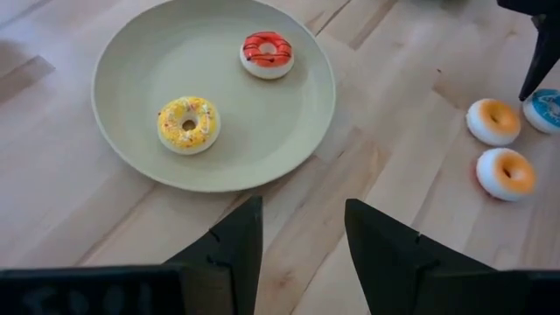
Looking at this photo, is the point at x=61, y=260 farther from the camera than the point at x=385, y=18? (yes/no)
no
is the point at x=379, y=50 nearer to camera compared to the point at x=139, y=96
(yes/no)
no
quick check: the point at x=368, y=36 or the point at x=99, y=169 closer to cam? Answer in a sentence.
Comparing how far the point at x=368, y=36 and the point at x=99, y=169 are from the camera, the nearer is the point at x=99, y=169.
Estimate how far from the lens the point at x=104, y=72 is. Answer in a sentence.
The photo places the point at x=104, y=72 at a depth of 23.8 cm.
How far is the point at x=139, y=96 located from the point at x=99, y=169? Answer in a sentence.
The estimated distance from the point at x=99, y=169 to the point at x=139, y=96 is 7.0 cm.
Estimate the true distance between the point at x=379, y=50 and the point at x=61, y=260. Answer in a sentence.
The Euclidean distance from the point at x=379, y=50 to the point at x=61, y=260 measures 36.5 cm.
